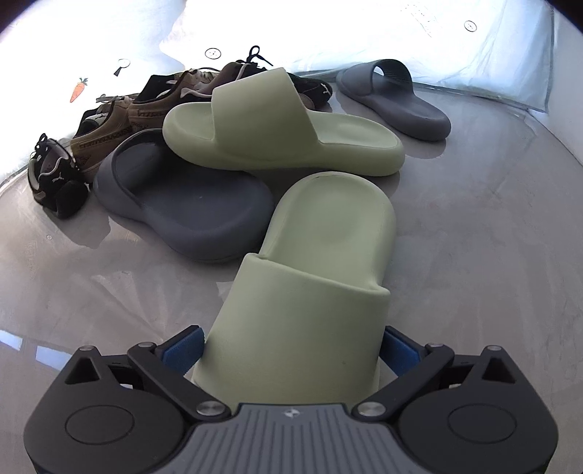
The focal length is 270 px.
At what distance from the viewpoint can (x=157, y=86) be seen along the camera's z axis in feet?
1.035

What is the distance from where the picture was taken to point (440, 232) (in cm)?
23.3

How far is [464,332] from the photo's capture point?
0.586 ft

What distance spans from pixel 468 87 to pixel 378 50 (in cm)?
24.9

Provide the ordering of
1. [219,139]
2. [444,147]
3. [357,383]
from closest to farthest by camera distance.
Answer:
[357,383], [219,139], [444,147]

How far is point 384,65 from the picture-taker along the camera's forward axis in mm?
336

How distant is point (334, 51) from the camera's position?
39.3 centimetres

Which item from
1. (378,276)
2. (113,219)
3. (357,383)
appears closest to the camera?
(357,383)

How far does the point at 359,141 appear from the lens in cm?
24.5

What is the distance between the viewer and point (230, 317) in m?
0.123

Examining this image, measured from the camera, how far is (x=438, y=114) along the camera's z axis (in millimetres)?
312

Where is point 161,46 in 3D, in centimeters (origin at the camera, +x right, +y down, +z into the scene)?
(-23.2, -37.9, 32.7)

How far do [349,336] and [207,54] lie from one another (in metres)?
0.503

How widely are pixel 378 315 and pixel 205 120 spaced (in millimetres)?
223

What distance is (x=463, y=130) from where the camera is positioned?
0.348m

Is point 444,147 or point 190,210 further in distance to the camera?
point 444,147

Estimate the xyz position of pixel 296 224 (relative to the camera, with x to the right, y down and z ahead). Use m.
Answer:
(0.002, -0.024, 0.173)

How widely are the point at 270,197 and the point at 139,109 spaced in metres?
0.239

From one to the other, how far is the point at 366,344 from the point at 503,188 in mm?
319

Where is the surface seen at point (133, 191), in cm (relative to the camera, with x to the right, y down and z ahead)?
(-15.1, -6.7, 22.4)

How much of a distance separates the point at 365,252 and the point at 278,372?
0.291ft

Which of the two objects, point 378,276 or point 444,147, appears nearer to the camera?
point 378,276

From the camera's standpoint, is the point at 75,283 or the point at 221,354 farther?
the point at 75,283
